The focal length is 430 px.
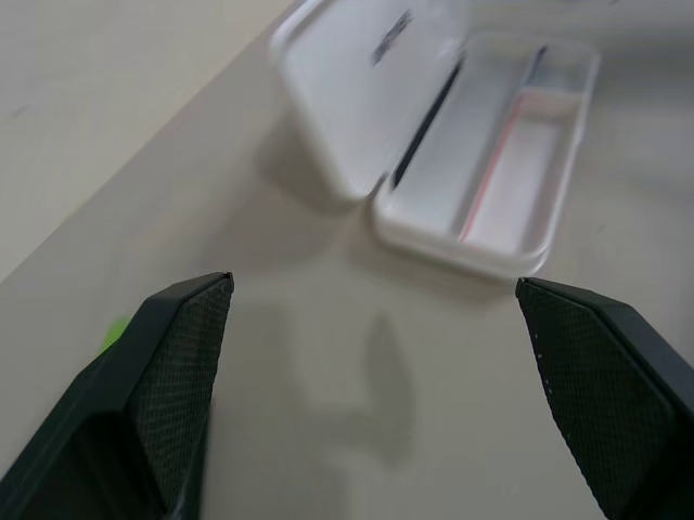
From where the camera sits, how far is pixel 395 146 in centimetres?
24.3

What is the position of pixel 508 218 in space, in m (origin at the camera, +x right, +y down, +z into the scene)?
(0.080, -0.022, 0.212)

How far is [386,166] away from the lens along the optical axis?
239mm

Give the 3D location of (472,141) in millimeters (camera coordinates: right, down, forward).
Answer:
(73, -70, 247)

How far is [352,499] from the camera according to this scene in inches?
6.06

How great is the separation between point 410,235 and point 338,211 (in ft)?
0.143

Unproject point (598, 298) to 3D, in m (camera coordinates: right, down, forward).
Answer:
(0.047, 0.007, 0.079)

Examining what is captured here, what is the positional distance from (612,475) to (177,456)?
70mm

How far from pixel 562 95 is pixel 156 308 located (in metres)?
0.271

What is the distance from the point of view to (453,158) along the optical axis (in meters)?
0.241

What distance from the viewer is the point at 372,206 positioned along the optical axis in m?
0.230

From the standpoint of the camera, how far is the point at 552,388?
87 mm

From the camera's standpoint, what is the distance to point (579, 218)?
211 millimetres

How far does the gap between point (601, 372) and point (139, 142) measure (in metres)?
0.326

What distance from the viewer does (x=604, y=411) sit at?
0.229 ft

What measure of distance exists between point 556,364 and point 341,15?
0.166 meters

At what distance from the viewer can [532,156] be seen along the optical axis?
235mm

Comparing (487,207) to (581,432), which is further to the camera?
(487,207)

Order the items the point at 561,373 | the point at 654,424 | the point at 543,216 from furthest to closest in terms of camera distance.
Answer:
the point at 543,216
the point at 561,373
the point at 654,424

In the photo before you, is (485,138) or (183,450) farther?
(485,138)

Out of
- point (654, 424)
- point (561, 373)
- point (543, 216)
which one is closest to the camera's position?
point (654, 424)

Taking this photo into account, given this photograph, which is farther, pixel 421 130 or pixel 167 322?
pixel 421 130
